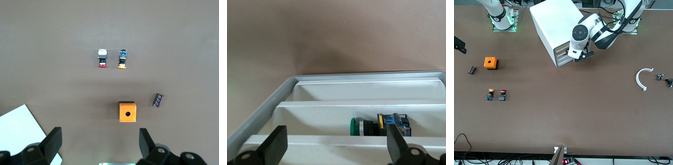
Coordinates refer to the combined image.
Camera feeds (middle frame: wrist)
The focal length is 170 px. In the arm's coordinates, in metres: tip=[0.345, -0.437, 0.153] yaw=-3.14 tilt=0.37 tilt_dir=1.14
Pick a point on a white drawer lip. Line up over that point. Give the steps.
White drawer lip: at (339, 143)
Where the gripper would land: (357, 62)
Error right in the picture: about 0.000 m
Error up in the picture: about -0.023 m
Picture right, in the arm's axes = (cos(yaw), sin(yaw)) = (cos(-3.14), sin(-3.14)) = (-1.000, -0.002)
Picture up, in the arm's axes = (-sin(yaw), cos(yaw)) = (0.002, -1.000)
Move = error right * picture right + error up * picture up = 0.000 * (-1.000, -0.002) + (-0.023) * (0.002, -1.000) = (0.000, 0.023) m
New position = tip + move = (0.345, -0.437) + (0.000, 0.023) = (0.345, -0.414) m
Distance to move = sqrt(0.000^2 + 0.023^2) = 0.023 m
Lined up to begin with (within 0.02 m)? 0.023 >= 0.02, so no
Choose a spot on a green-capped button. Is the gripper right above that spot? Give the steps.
Green-capped button: at (378, 125)
Where the gripper would land: (357, 62)
Error right in the picture: about 0.041 m
Error up in the picture: about -0.038 m
Picture right, in the arm's axes = (cos(yaw), sin(yaw)) = (cos(-3.14), sin(-3.14)) = (-1.000, -0.002)
Picture up, in the arm's axes = (-sin(yaw), cos(yaw)) = (0.002, -1.000)
Move = error right * picture right + error up * picture up = 0.041 * (-1.000, -0.002) + (-0.038) * (0.002, -1.000) = (-0.041, 0.038) m
New position = tip + move = (0.345, -0.437) + (-0.041, 0.038) = (0.304, -0.399) m
Distance to move = sqrt((-0.041)^2 + 0.038^2) = 0.056 m
Lined up (within 0.02 m)? 0.056 >= 0.02, so no
